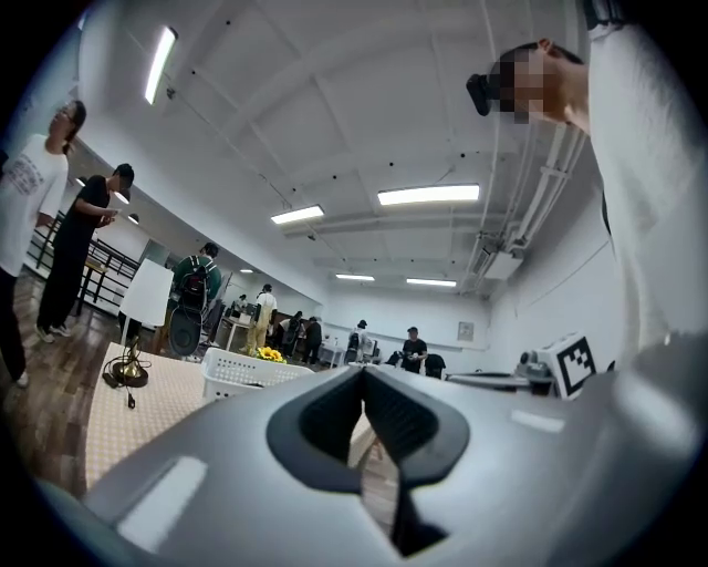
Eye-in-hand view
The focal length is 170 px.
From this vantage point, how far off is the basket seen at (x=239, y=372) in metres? Approximately 0.44 m.
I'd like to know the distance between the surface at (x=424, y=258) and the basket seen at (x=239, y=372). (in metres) That's roughly 4.19 m.
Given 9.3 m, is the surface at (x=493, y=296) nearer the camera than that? yep
